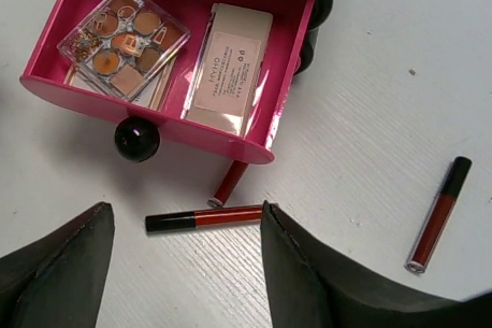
How wide should I open the fingers to get around the little colour palette seen at (124, 42) (m)?
About 0.073 metres
will need to grip the black knob seen at (135, 138), how wide is it
Give it in m.
About 0.030 metres
I'd like the distance from the camera to the little colour palette seen at (124, 42). Give it in m.
About 0.297 metres
what is distance between the little colour palette seen at (124, 42) and the black knob seen at (135, 138)
Give it in m.
About 0.077 metres
